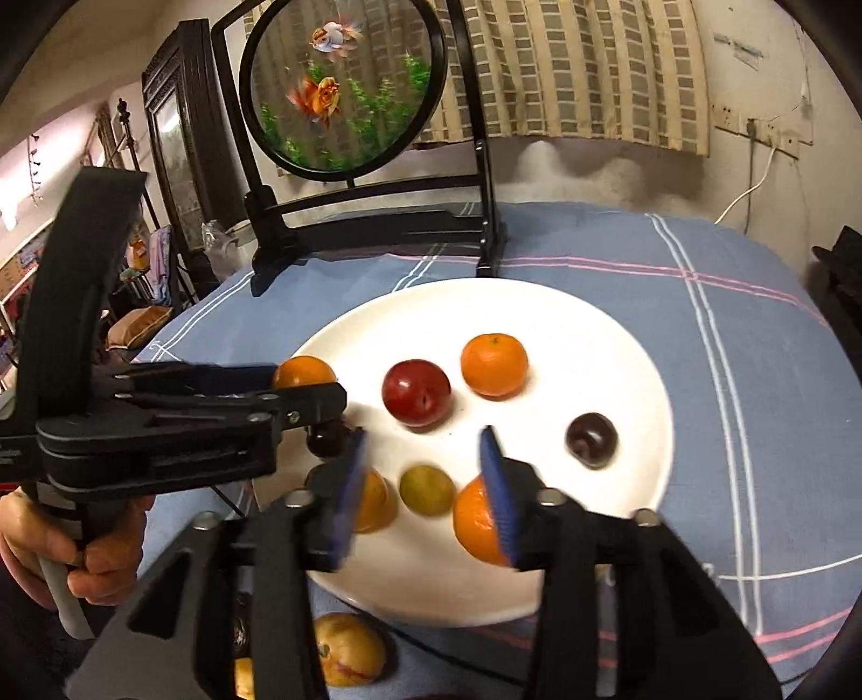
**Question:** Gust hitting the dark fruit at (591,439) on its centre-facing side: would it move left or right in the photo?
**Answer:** Right.

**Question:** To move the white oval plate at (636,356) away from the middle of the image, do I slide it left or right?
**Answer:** Right.

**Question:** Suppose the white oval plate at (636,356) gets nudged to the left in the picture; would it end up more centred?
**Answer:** Yes.

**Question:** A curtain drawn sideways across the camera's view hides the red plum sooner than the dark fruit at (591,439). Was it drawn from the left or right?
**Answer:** Left.

